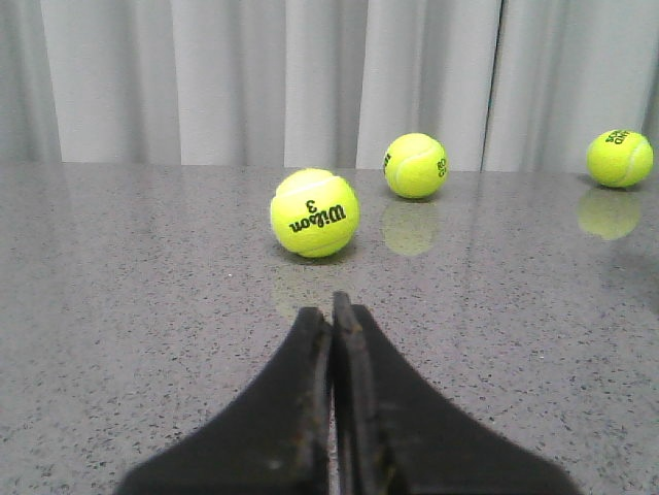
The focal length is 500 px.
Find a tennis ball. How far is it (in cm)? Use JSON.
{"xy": [314, 205], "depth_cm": 37.3}
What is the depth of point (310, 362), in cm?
9.2
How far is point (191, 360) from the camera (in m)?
0.280
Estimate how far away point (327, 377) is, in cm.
10.2
